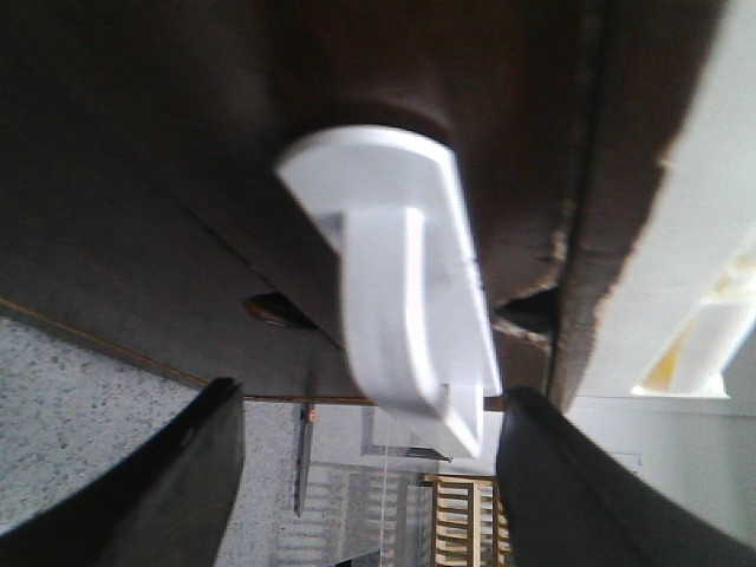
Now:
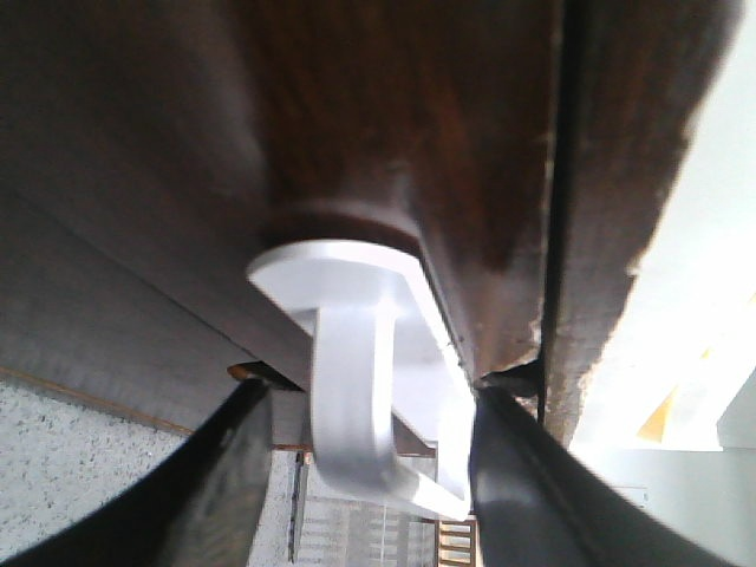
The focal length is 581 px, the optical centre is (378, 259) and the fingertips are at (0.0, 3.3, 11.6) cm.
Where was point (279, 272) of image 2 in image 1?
[307, 164]
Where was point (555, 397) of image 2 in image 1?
[571, 329]
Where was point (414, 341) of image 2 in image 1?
[440, 255]
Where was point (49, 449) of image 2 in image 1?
[61, 391]
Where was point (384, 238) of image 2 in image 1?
[415, 125]
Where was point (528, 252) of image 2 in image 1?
[559, 143]
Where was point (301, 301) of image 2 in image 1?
[329, 203]
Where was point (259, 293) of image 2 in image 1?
[285, 193]
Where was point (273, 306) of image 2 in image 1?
[298, 211]
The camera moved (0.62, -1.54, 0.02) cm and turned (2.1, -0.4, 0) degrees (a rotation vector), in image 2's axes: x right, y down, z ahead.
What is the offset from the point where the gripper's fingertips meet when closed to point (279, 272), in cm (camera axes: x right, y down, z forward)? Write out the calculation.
Same point in image 1: (307, 164)
Lens distortion: small
With the camera's turn undone = (307, 164) rotated by (-2.1, 0.4, 0) degrees = (311, 186)
Parallax in y = 186 - 272 = -86 px
Pixels from centre = 186 - 259 = -73 px
Depth = (focal length * move down - pixels from centre * move ahead) / parallax = (581 * (-1.54) - (-73) * 0.02) / (-86) = (-894.74 - (-1.46)) / (-86) = -893.28 / (-86) = 10.4 cm
Right of the camera = (x - centre x) * depth / focal length = (279 - 378) * 10.4 / 581 = -1.8 cm
Down from the camera = (y - centre y) * depth / focal length = (272 - 259) * 10.4 / 581 = 0.2 cm
Offset = (right, down, depth) - fingertips = (-1.8, 0.2, 10.4) - (0.0, 3.3, 11.6) = (-1.8, -3.1, -1.2) cm
Between the fingers? no
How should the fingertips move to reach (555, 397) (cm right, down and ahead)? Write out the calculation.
Same point in image 1: (571, 329)
Lens distortion: small
With the camera's turn undone = (571, 329) rotated by (-2.1, 0.4, 0) degrees = (577, 351)
Parallax in y = 351 - 397 = -46 px
Pixels from centre = 351 - 259 = 92 px
Depth = (focal length * move down - pixels from centre * move ahead) / parallax = (581 * (-1.54) - 92 * 0.02) / (-46) = (-894.74 - 1.84) / (-46) = -896.58 / (-46) = 19.5 cm
Right of the camera = (x - centre x) * depth / focal length = (555 - 378) * 19.5 / 581 = 5.9 cm
Down from the camera = (y - centre y) * depth / focal length = (397 - 259) * 19.5 / 581 = 4.6 cm
Offset = (right, down, depth) - fingertips = (5.9, 4.6, 19.5) - (0.0, 3.3, 11.6) = (5.9, 1.3, 7.9) cm
Between the fingers? no
